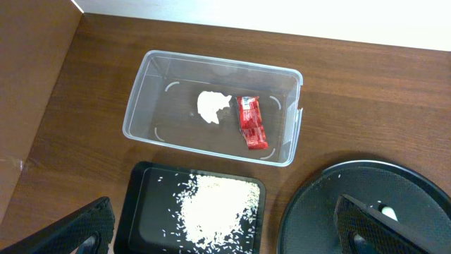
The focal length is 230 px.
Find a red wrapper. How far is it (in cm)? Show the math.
Pixel: (251, 123)
Edges: (246, 96), (256, 149)
Apparent size = √((256 - 246)² + (149 - 96)²) = 54 px
Real size ≈ 11.7 cm
Depth = focal length · real size / apparent size = 230 · 11.7 / 54 = 49.8 cm
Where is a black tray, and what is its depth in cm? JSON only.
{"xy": [139, 239], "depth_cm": 46.0}
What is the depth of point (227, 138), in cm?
50.7
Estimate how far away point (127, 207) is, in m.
0.456
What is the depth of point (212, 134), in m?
0.512
